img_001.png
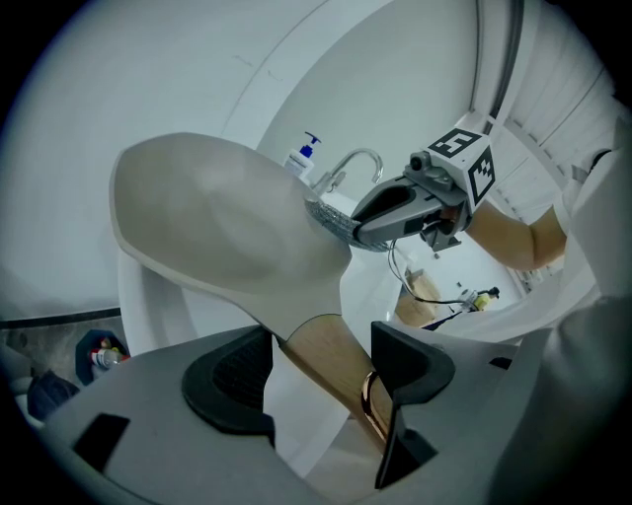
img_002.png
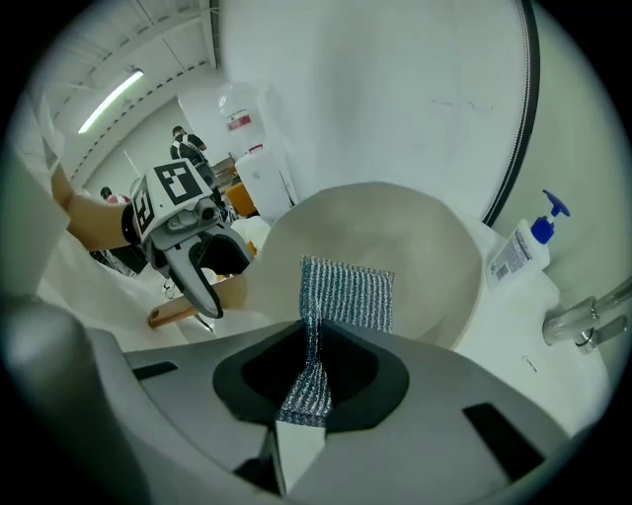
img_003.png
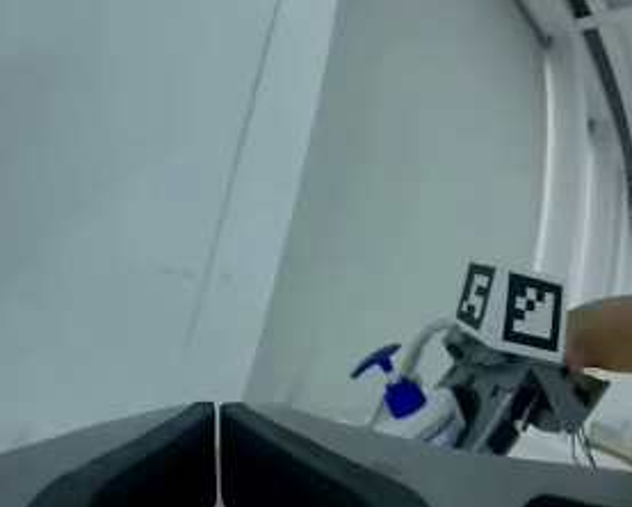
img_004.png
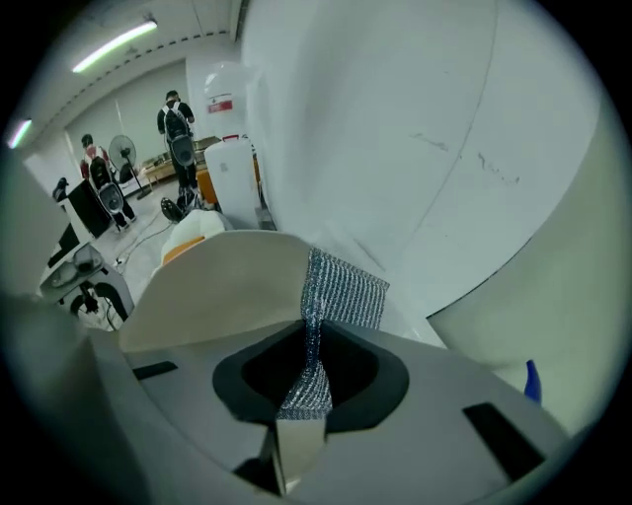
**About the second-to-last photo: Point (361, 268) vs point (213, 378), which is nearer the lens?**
Point (213, 378).

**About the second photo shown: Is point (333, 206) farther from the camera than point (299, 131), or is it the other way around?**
Point (299, 131) is deeper.

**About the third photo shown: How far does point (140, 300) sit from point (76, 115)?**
I'd say 0.207 metres.

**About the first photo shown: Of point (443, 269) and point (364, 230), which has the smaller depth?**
It looks like point (364, 230) is nearer.

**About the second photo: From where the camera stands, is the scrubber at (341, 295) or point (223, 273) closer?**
Going with the scrubber at (341, 295).

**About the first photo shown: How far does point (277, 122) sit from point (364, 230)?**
Somewhere around 0.507 metres.

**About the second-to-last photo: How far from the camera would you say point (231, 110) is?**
The depth is 0.376 metres.

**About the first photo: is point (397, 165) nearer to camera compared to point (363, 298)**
nope

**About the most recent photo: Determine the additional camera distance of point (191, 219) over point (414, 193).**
Point (191, 219) sits 0.773 metres further back.

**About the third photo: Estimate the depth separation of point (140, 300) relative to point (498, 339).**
by 0.079 metres

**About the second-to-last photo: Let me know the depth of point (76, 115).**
Roughly 0.265 metres.

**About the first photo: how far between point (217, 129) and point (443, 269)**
Close to 4.377 metres.

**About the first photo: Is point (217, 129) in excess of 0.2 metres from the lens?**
yep

